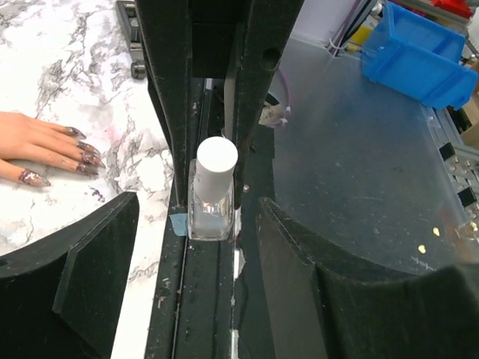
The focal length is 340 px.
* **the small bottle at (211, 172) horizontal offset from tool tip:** 0.7 centimetres right
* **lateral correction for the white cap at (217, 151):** 1.0 centimetres right
